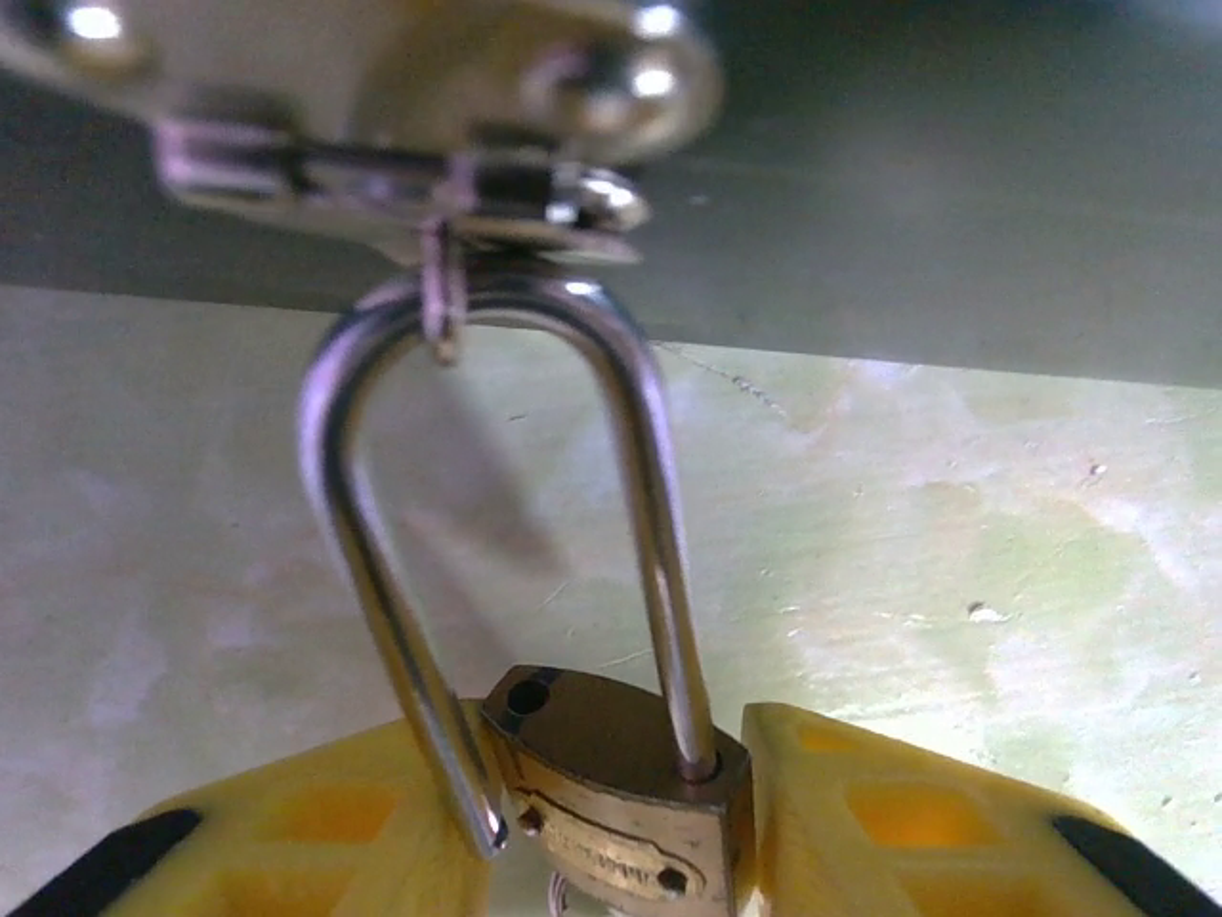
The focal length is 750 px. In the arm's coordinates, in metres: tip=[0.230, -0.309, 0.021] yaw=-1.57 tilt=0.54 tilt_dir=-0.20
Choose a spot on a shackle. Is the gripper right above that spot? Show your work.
Shackle: pixel (510, 291)
Spot straight below the gripper: (619, 692)
Error right in the picture ~ -0.013 m
Error up in the picture ~ 0.041 m
Picture right, in the arm's axes = (cos(yaw), sin(yaw)) = (cos(-1.57), sin(-1.57)) = (0.001, -1.000)
Picture up, in the arm's axes = (-sin(yaw), cos(yaw)) = (1.000, 0.001)
Move = error right * picture right + error up * picture up = -0.013 * (0.001, -1.000) + 0.041 * (1.000, 0.001) = (0.041, 0.013) m
Goal = tip + move = (0.230, -0.309) + (0.041, 0.013) = (0.271, -0.296) m
Length of the move = sqrt(0.041**2 + 0.013**2) = 0.043 m
Lined up (within 0.02 m)? 0.043 >= 0.02, so no
